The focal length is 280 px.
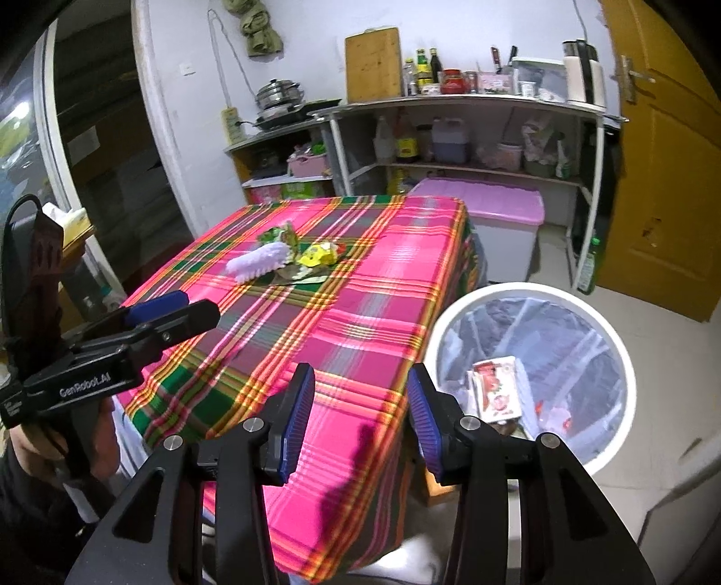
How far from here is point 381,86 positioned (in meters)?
1.061

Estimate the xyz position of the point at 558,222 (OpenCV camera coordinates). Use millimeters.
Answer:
(1033, -415, 1118)

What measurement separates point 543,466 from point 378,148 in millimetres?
1414

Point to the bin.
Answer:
(627, 360)

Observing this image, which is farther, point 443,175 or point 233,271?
point 443,175

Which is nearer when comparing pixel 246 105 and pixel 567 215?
pixel 567 215

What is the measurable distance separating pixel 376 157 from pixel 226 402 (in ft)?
4.476

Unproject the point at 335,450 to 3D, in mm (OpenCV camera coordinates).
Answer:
(-17, 107, 180)

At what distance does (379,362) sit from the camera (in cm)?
23.6

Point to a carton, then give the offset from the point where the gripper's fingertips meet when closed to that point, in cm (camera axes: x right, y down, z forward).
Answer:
(496, 392), offset (15.6, 6.6, 14.8)

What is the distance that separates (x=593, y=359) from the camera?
245 millimetres

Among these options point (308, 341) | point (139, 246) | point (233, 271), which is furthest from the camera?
point (139, 246)

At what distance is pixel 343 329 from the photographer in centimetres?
27.5

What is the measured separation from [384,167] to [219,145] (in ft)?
3.124

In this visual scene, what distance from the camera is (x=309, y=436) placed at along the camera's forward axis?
0.191m

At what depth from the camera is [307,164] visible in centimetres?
113.8

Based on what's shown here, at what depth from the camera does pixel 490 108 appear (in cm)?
94.2

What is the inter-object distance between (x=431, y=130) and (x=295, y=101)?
35.10 inches

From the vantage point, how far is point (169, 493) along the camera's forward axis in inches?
1.69
